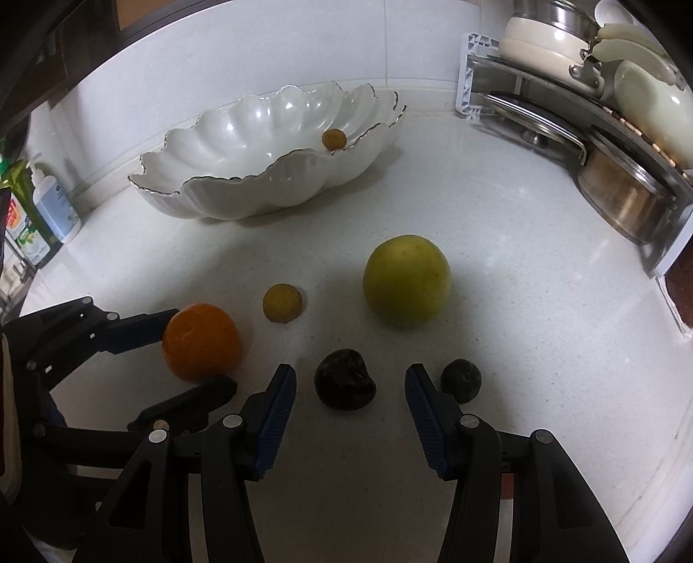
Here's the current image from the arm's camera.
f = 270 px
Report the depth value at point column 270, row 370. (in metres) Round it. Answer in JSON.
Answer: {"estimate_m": 0.14}
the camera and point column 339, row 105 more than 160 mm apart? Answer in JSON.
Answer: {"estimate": true}
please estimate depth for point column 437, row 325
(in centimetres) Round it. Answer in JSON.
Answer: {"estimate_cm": 15}
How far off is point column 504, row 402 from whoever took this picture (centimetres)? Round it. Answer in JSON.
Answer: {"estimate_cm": 12}
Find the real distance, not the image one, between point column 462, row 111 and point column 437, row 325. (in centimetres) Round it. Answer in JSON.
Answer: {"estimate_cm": 41}
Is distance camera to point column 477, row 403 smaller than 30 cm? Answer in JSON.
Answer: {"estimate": true}
